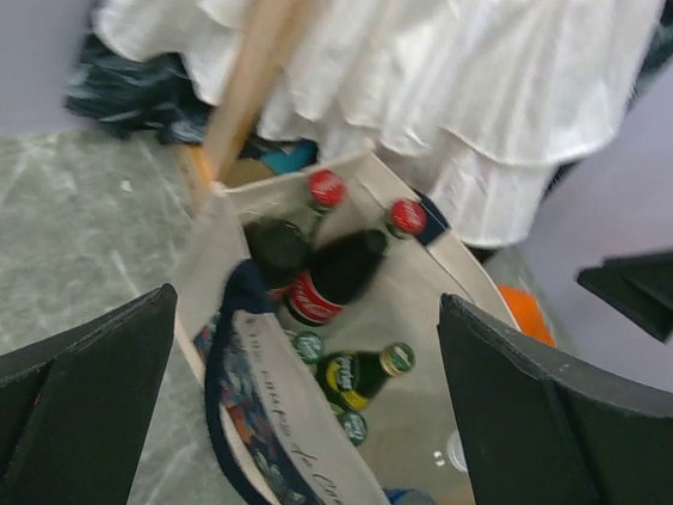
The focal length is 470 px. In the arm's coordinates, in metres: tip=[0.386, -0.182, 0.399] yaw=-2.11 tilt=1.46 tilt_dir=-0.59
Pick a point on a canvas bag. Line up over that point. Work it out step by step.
Canvas bag: pixel (286, 456)
Going straight down, the gripper lands at: (141, 456)
Error right in the image ≈ 0.087 m
Error up in the image ≈ -0.012 m
Image right, in the arm's axes = (cos(yaw), sin(yaw)) = (cos(-2.11), sin(-2.11)) = (-0.513, -0.858)
Image up, in the arm's axes = (-sin(yaw), cos(yaw)) = (0.858, -0.513)
Move = error right × image right + error up × image up = 0.087 × (-0.513, -0.858) + (-0.012) × (0.858, -0.513) = (-0.055, -0.068) m
Goal = tip + move = (0.386, -0.182) + (-0.055, -0.068) = (0.331, -0.250) m
Distance to move = √((-0.055)² + (-0.068)²) = 0.087 m
Lined up before moving (within 0.02 m)? 0.087 ≥ 0.02, so no
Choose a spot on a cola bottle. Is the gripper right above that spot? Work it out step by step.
Cola bottle: pixel (340, 272)
Going straight down, the gripper lands at: (141, 456)
Error right in the image ≈ 0.107 m
Error up in the image ≈ 0.126 m
Image right, in the arm's axes = (cos(yaw), sin(yaw)) = (cos(-2.11), sin(-2.11)) = (-0.513, -0.858)
Image up, in the arm's axes = (-sin(yaw), cos(yaw)) = (0.858, -0.513)
Move = error right × image right + error up × image up = 0.107 × (-0.513, -0.858) + 0.126 × (0.858, -0.513) = (0.053, -0.156) m
Goal = tip + move = (0.386, -0.182) + (0.053, -0.156) = (0.439, -0.338) m
Distance to move = √(0.053² + (-0.156)²) = 0.165 m
Lined up (within 0.02 m)? 0.165 ≥ 0.02, so no
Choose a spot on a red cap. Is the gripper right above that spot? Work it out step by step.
Red cap: pixel (327, 188)
Going straight down, the gripper lands at: (141, 456)
Error right in the image ≈ 0.052 m
Error up in the image ≈ 0.134 m
Image right, in the arm's axes = (cos(yaw), sin(yaw)) = (cos(-2.11), sin(-2.11)) = (-0.513, -0.858)
Image up, in the arm's axes = (-sin(yaw), cos(yaw)) = (0.858, -0.513)
Move = error right × image right + error up × image up = 0.052 × (-0.513, -0.858) + 0.134 × (0.858, -0.513) = (0.088, -0.113) m
Goal = tip + move = (0.386, -0.182) + (0.088, -0.113) = (0.474, -0.295) m
Distance to move = √(0.088² + (-0.113)²) = 0.143 m
Lined up (within 0.02 m)? 0.143 ≥ 0.02, so no
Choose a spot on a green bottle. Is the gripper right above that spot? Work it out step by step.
Green bottle: pixel (351, 379)
Going straight down, the gripper lands at: (141, 456)
Error right in the image ≈ 0.157 m
Error up in the image ≈ 0.063 m
Image right, in the arm's axes = (cos(yaw), sin(yaw)) = (cos(-2.11), sin(-2.11)) = (-0.513, -0.858)
Image up, in the arm's axes = (-sin(yaw), cos(yaw)) = (0.858, -0.513)
Move = error right × image right + error up × image up = 0.157 × (-0.513, -0.858) + 0.063 × (0.858, -0.513) = (-0.026, -0.167) m
Goal = tip + move = (0.386, -0.182) + (-0.026, -0.167) = (0.360, -0.349) m
Distance to move = √((-0.026)² + (-0.167)²) = 0.169 m
Lined up (within 0.02 m)? 0.169 ≥ 0.02, so no
